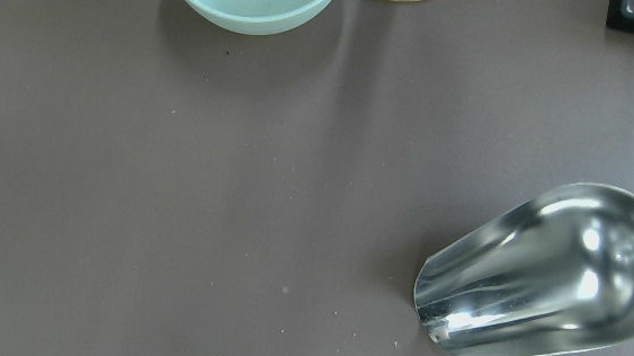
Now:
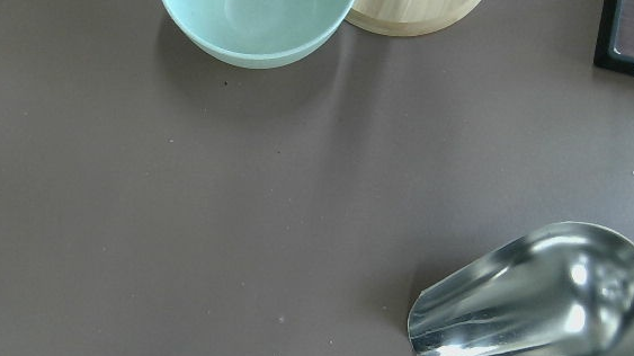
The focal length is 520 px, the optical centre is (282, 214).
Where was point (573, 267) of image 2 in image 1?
[585, 232]
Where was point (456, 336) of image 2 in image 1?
[464, 304]
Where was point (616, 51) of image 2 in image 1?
[630, 11]
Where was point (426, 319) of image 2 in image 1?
[432, 287]
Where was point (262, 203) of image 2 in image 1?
[265, 173]
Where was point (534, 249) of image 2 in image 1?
[544, 213]
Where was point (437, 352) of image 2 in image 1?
[445, 320]
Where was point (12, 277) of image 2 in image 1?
[17, 250]
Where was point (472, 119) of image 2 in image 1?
[480, 85]
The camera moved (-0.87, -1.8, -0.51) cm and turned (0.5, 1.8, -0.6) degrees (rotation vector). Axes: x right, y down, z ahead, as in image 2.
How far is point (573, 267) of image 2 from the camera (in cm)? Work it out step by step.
In image 1: (585, 232)
Lens distortion: small
With the camera's turn undone = (585, 232) rotated by (-0.5, -1.8, 0.6) degrees = (563, 239)
Shift in y = 239 - 267 = -28 px
Pixels from centre = 239 - 214 = 25 px
Depth = (focal length * move down - pixels from centre * move ahead) / shift = (520 * (-1.8) - 25 * (-0.51)) / (-28) = (-936 - (-12.75)) / (-28) = -923.25 / (-28) = 33.0 cm
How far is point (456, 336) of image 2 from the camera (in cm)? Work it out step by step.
In image 1: (464, 304)
Lens distortion: small
With the camera's turn undone = (464, 304) rotated by (-0.5, -1.8, 0.6) degrees = (445, 310)
Shift in y = 310 - 336 = -26 px
Pixels from centre = 310 - 214 = 96 px
Depth = (focal length * move down - pixels from centre * move ahead) / shift = (520 * (-1.8) - 96 * (-0.51)) / (-26) = (-936 - (-48.96)) / (-26) = -887.04 / (-26) = 34.1 cm
